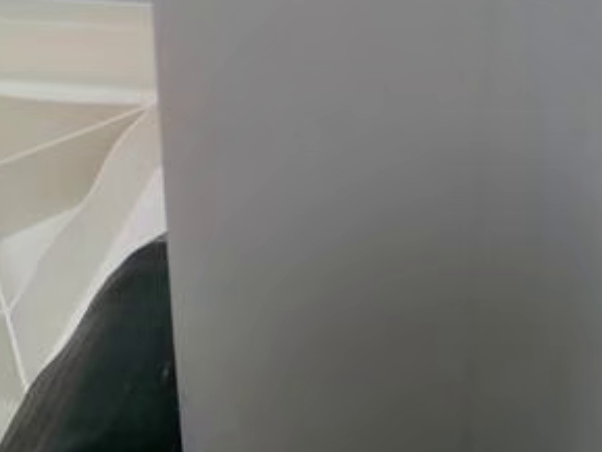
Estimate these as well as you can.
**Question:** From the camera, how far is the surface at (x=228, y=359)? Tell me briefly.
**Answer:** Roughly 5.6 cm.

**Question:** From the camera, how far is the surface at (x=153, y=357)? Tell me briefly.
**Answer:** Roughly 6.2 cm.

**Question:** From the camera, how far is the surface at (x=144, y=432)? Tell me briefly.
**Answer:** Roughly 5.8 cm.

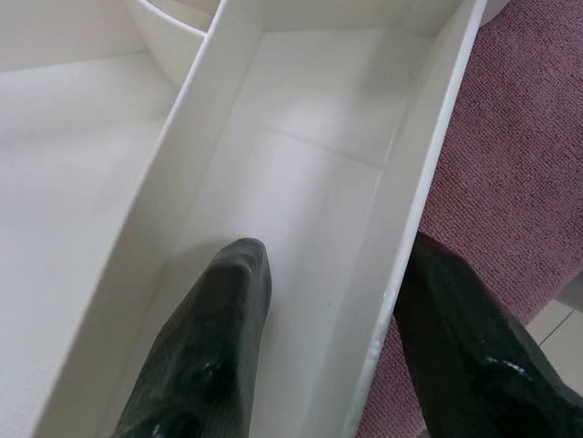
**Question:** From the camera, how far is the surface at (x=527, y=253)? Tell me briefly.
**Answer:** Roughly 12.5 cm.

**Question:** From the camera, how far is the surface at (x=352, y=196)? Tell me briefly.
**Answer:** Roughly 12.3 cm.

**Question:** From the camera, how far is the surface at (x=275, y=88)? Tell me briefly.
**Answer:** Roughly 13.9 cm.

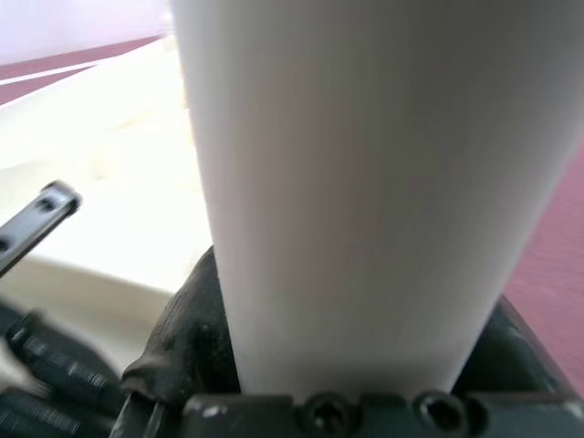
**Question:** From the camera, how far is the surface at (x=351, y=336)? Tell me briefly.
**Answer:** Roughly 6.7 cm.

**Question:** From the camera, how far is the surface at (x=346, y=120)? Tell me briefly.
**Answer:** Roughly 4.7 cm.

**Question:** From the camera, how far is the surface at (x=287, y=41)? Tell me briefly.
**Answer:** Roughly 4.4 cm.

